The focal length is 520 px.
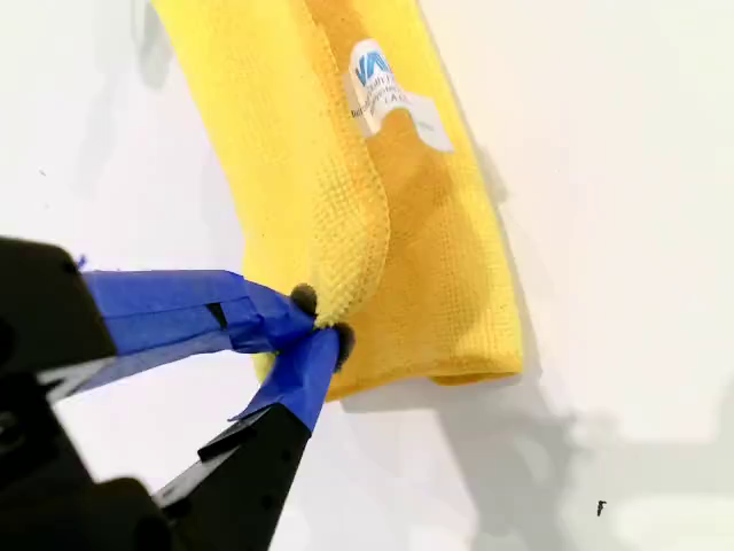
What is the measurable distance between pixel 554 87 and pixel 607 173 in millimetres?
36

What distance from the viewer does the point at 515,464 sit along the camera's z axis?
0.209m

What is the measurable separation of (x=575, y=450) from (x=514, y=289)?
64 millimetres

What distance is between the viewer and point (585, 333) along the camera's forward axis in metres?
0.186

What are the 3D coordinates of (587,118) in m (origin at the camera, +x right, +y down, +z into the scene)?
(0.074, -0.053, 0.178)

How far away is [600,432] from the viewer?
188 mm

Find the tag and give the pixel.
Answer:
[384, 93]

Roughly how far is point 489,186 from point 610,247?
1.94 inches

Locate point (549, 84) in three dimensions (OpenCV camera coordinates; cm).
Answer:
(6.3, -6.7, 18.4)

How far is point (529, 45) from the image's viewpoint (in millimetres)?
187

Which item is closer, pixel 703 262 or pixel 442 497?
pixel 703 262

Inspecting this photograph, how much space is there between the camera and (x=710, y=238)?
0.525 ft

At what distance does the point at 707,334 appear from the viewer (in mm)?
163

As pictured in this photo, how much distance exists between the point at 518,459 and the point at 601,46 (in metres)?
0.155

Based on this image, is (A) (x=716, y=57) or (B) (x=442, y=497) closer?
(A) (x=716, y=57)

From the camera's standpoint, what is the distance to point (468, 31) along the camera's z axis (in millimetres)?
199

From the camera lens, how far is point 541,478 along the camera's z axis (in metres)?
0.203
